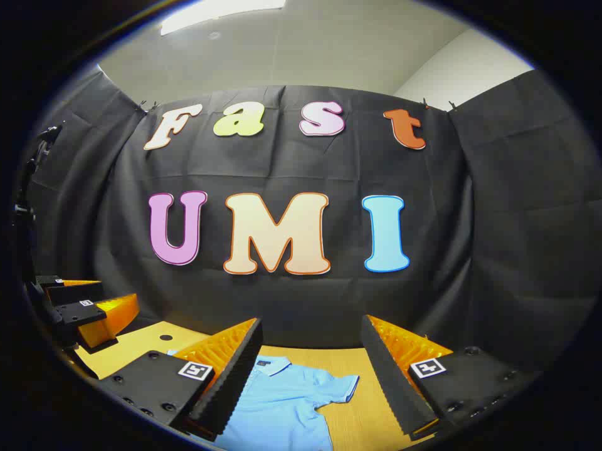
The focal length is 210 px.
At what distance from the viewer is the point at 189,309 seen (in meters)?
0.61

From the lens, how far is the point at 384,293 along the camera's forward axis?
62.4 cm

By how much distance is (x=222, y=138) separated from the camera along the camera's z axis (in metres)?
0.70

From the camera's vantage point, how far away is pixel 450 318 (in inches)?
23.67

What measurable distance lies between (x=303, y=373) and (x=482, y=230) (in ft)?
3.14

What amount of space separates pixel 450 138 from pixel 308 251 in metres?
1.07

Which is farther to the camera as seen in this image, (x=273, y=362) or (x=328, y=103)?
(x=328, y=103)

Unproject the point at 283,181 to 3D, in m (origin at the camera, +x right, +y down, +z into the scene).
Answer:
(-0.064, -0.180, 0.713)

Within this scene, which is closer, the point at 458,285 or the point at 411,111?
the point at 458,285

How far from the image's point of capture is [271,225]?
66.6 cm

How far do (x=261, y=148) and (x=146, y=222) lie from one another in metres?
0.56

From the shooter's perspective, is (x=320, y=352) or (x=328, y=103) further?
(x=328, y=103)

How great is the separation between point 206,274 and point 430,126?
135.2 cm

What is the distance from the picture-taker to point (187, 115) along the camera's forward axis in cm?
69.7

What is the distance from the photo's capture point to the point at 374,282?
0.63 m

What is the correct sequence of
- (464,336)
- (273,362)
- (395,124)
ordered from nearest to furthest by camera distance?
(273,362) < (464,336) < (395,124)

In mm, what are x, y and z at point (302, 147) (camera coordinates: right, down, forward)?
(3, -356, 750)

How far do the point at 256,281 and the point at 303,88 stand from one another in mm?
1045

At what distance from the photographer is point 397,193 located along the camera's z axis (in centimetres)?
71.1

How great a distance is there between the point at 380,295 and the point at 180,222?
0.77m

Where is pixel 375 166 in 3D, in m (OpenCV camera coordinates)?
(0.295, -0.270, 0.736)

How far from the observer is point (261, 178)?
70.8 centimetres

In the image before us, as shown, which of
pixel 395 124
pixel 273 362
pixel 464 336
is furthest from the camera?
pixel 395 124
